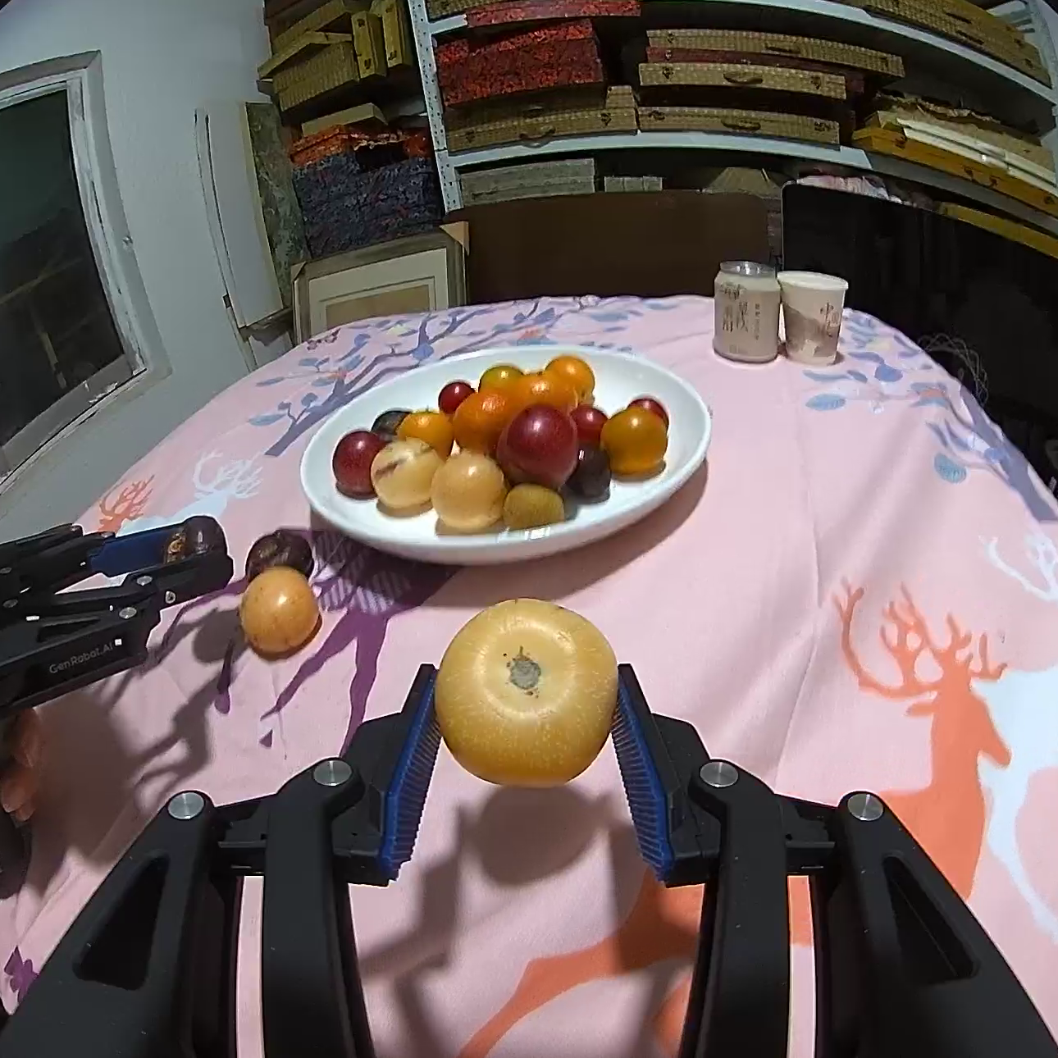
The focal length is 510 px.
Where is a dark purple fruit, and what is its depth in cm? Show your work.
Location: (590, 482)
Edge pixels: (583, 498), (601, 448)
Apparent size = √((601 - 583)² + (498 - 448)²) = 53 px
True size ≈ 2.9 cm
Depth = focal length · true size / apparent size = 510 · 2.9 / 53 = 27.9 cm
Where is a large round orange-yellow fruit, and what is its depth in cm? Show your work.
Location: (526, 674)
Edge pixels: (506, 784), (545, 602)
Apparent size = √((545 - 506)² + (784 - 602)²) = 186 px
True size ≈ 4.2 cm
Depth = focal length · true size / apparent size = 510 · 4.2 / 186 = 11.5 cm
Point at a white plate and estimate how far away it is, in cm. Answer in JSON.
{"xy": [627, 378], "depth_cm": 35.8}
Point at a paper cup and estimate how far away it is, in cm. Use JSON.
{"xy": [809, 297], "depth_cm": 36.7}
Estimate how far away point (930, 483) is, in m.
0.24
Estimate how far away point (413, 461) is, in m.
0.27
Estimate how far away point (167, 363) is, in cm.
112.8
